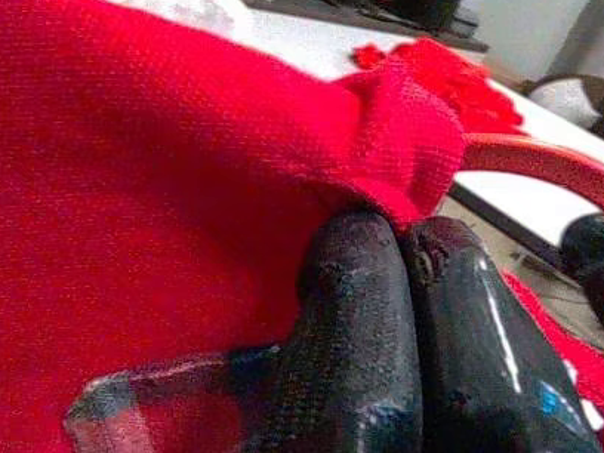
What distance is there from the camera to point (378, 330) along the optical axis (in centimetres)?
6.4

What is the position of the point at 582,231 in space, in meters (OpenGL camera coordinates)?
(0.062, -0.001, -0.131)

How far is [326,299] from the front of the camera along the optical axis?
0.229 ft

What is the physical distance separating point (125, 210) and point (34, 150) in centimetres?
1.5

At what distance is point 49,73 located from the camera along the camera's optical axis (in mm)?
80

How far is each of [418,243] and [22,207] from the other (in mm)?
58

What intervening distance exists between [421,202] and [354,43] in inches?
34.93

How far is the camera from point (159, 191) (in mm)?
93

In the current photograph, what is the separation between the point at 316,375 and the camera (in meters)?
0.06

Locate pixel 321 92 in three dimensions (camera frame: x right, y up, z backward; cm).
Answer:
(0.3, 2.0, -8.9)

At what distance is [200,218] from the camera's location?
9.5cm

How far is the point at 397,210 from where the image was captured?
0.297 feet

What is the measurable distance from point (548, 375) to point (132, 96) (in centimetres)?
6.1

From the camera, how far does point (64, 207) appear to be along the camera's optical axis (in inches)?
3.69

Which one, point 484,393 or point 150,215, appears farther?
point 150,215

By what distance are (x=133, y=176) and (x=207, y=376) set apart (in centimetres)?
3.8

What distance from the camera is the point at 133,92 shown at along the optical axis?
0.08m

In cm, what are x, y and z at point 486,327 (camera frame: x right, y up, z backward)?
(2.0, -1.1, -6.5)

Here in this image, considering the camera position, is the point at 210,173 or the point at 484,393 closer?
the point at 484,393

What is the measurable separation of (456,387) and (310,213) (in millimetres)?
37

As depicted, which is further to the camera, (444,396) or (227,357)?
(227,357)
